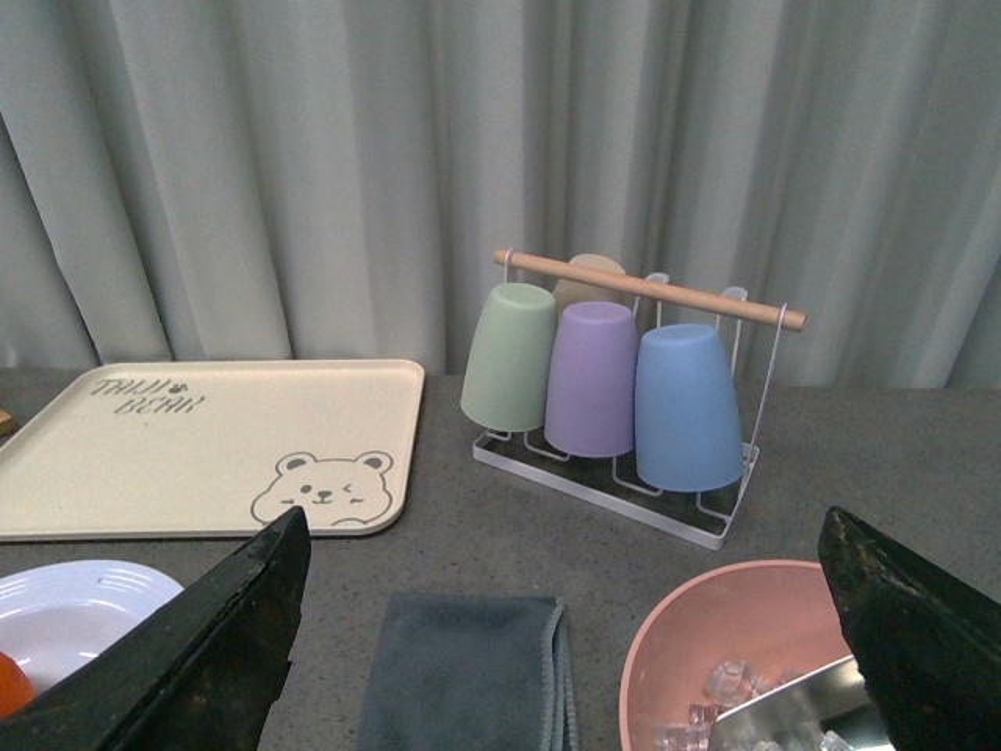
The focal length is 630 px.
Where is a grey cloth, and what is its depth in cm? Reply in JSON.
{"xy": [466, 675], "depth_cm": 37.2}
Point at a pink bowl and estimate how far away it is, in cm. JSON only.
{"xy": [735, 659], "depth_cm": 34.5}
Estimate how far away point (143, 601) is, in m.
0.40
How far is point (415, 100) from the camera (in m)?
0.58
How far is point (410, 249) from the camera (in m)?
0.65
